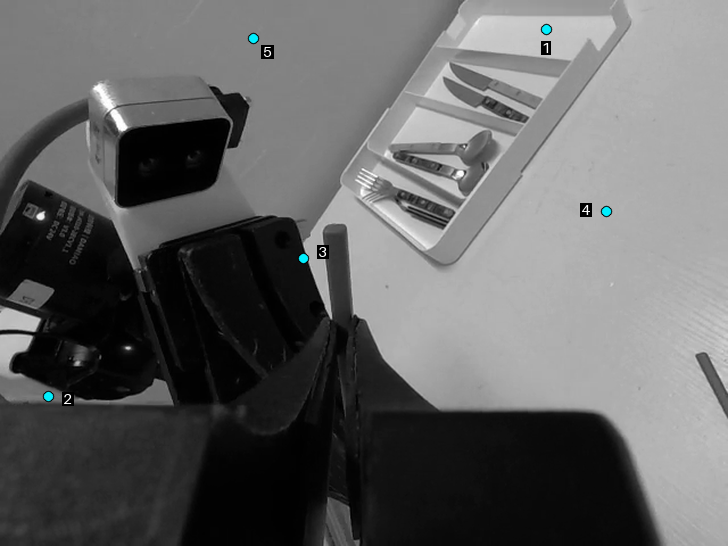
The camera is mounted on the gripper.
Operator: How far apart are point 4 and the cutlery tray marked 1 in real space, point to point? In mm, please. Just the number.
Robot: 288
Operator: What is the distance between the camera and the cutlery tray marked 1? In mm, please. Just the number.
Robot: 552
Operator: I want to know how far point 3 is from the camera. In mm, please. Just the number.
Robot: 190
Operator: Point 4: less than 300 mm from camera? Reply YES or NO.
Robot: NO.
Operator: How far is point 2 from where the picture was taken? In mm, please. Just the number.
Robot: 287
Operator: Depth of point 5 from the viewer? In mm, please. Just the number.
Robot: 654
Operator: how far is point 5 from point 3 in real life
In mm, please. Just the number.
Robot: 597
